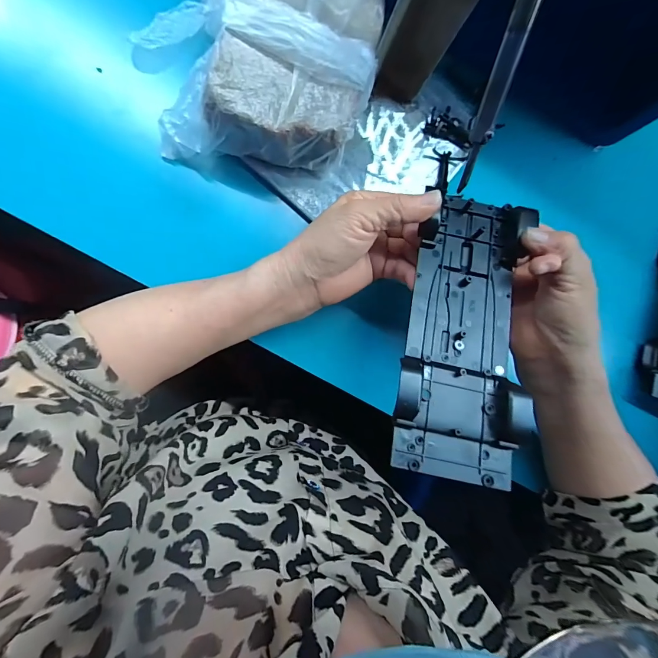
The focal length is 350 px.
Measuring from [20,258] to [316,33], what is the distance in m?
0.512

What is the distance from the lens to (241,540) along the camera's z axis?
21.7 cm

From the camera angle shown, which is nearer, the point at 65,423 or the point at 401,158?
the point at 65,423

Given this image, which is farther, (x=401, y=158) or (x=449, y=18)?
(x=401, y=158)

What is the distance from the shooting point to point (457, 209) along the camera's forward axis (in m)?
0.261

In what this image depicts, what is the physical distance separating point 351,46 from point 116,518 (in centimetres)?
35.2

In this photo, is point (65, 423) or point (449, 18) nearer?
point (65, 423)

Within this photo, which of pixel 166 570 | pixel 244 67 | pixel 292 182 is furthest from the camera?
pixel 292 182

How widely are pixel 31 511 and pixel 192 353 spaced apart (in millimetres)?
125

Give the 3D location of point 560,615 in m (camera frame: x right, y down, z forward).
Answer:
(0.172, 0.213, 0.266)

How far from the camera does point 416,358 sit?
0.740 ft

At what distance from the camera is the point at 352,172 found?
32.9 cm

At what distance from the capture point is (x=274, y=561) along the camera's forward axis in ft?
0.685

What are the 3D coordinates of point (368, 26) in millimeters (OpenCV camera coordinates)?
(31, -241, 273)

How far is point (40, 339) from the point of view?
226 mm

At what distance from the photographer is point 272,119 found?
25.9cm

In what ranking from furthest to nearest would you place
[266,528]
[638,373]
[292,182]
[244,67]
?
[638,373], [292,182], [244,67], [266,528]

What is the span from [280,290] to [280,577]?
7.13 inches

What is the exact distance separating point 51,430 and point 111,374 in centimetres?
4.6

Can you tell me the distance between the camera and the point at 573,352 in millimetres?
247

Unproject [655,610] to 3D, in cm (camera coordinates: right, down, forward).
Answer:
(23.6, 20.4, 26.0)

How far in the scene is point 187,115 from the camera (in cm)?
27.7

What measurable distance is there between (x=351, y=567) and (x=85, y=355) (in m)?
0.216
